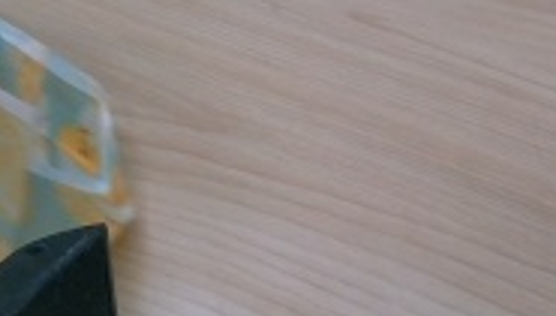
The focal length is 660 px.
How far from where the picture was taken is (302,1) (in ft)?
1.037

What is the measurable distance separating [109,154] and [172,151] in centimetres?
2.5

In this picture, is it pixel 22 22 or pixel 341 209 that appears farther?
pixel 22 22

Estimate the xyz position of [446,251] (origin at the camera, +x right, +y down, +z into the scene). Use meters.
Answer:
(0.055, 0.030, 0.208)

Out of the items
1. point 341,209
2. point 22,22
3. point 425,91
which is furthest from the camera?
point 22,22

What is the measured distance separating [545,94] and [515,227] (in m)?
0.069

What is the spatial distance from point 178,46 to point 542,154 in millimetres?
164

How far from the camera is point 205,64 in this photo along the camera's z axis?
0.955ft

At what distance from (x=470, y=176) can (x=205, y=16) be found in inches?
6.00

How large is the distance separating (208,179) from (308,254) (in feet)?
0.169

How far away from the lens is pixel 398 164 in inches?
9.31

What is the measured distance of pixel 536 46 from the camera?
0.893 feet

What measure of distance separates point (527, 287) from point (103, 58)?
8.12 inches

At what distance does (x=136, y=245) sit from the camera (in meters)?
0.227

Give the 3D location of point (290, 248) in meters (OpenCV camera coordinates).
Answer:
(0.005, 0.030, 0.218)

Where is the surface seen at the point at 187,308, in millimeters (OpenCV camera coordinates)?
(-28, 48, 207)

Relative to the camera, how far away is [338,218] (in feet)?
0.733

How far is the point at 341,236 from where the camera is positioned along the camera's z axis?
0.218m

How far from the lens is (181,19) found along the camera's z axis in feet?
1.041

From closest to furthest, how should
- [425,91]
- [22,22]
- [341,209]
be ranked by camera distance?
[341,209] → [425,91] → [22,22]

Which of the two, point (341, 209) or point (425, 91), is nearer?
point (341, 209)

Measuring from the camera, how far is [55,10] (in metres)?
0.335
